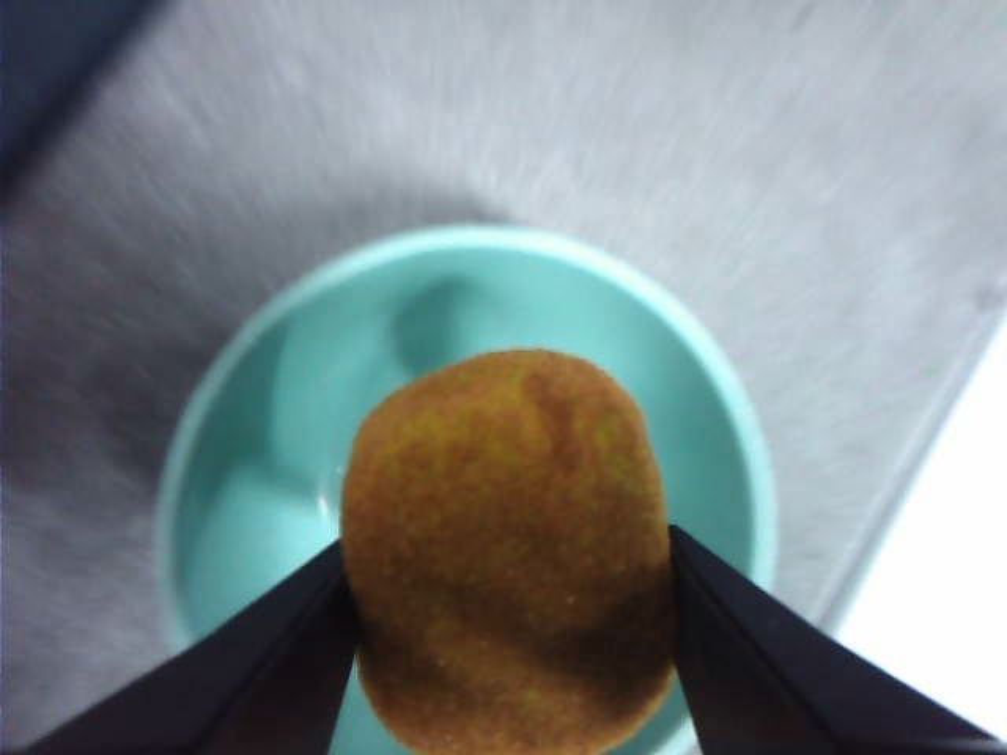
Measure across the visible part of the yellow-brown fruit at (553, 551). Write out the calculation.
True size ≈ 4.8 cm
Opposite edges: (345, 562), (668, 546)
Size in pixels = √((668 - 345)² + (562 - 546)²) = 323 px
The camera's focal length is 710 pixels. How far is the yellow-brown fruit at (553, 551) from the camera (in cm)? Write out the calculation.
Distance from the camera = focal length × true size / size in pixels = 710 × 4.8 / 323 = 10.6 cm
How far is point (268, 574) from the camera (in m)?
0.17
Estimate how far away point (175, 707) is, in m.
0.07
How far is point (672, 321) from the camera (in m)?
0.15
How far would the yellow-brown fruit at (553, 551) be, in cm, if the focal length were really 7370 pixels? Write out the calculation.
Distance from the camera = focal length × true size / size in pixels = 7370 × 4.8 / 323 = 109.5 cm
